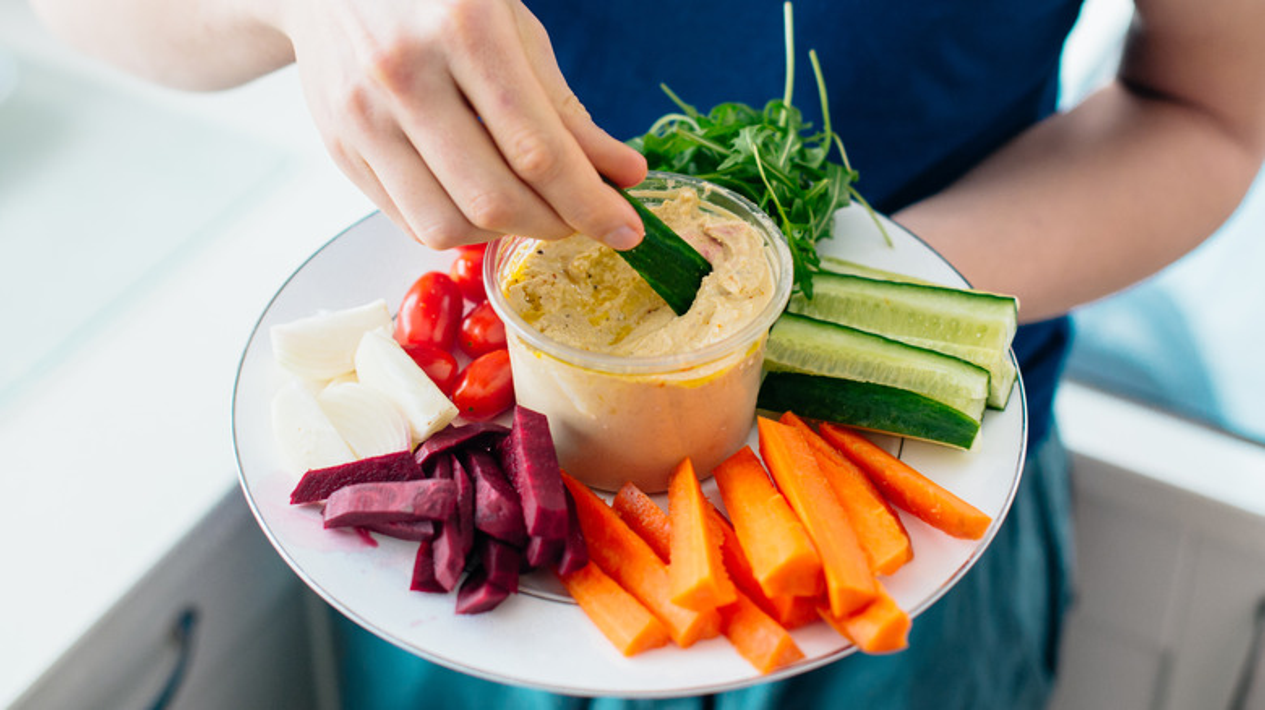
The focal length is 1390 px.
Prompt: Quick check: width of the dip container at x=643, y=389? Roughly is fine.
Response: Close to 10 cm.

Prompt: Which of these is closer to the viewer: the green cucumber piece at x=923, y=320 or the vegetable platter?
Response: The vegetable platter, by the look of it.

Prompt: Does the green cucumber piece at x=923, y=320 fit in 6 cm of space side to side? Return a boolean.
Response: True

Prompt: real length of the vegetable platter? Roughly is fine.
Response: Best guess, 25 cm.

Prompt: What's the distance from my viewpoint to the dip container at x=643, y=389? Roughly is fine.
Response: Approximately 47 cm.

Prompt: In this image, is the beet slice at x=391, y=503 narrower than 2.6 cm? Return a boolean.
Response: True

